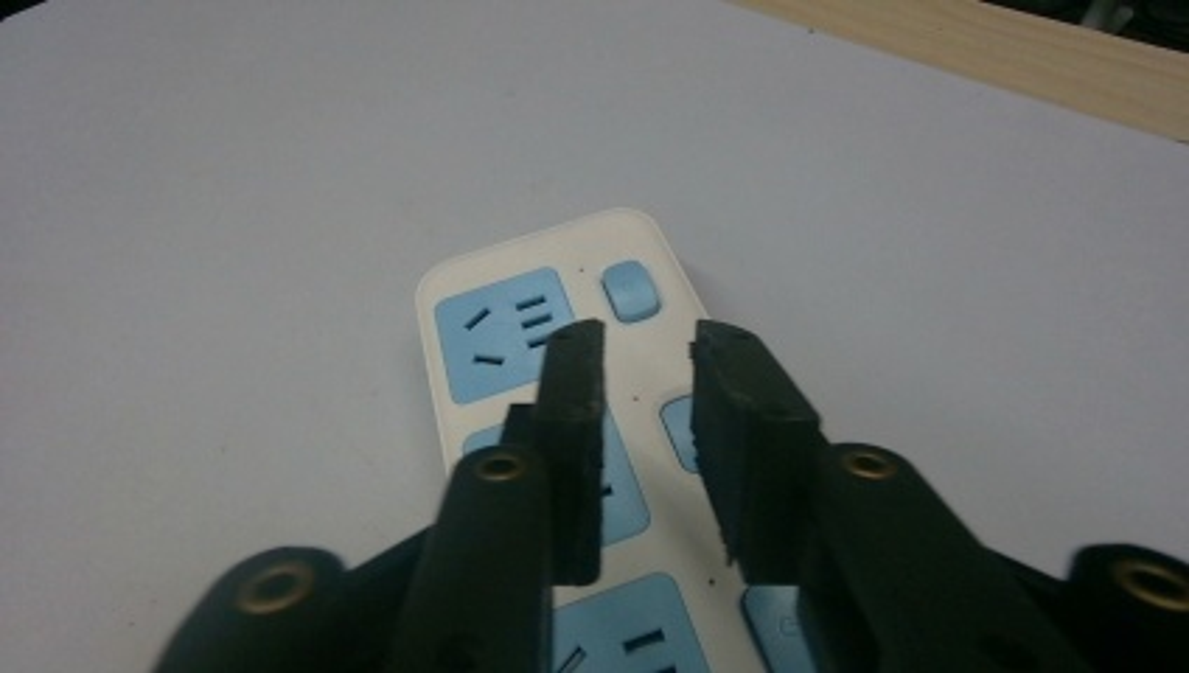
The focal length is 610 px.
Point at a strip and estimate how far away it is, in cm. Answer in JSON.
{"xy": [508, 337], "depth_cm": 15.2}
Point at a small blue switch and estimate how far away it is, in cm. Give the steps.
Pixel: (632, 290)
Edge pixels: (609, 301), (652, 281)
Size in the image = sqrt((652 - 609)^2 + (301 - 281)^2) = 47 px
Actual size ≈ 1.2 cm
Distance = focal length * actual size / size in the image = 610 * 1.2 / 47 = 15.6 cm
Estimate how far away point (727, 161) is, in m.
0.221
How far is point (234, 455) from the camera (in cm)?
17.5
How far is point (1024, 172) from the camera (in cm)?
20.1
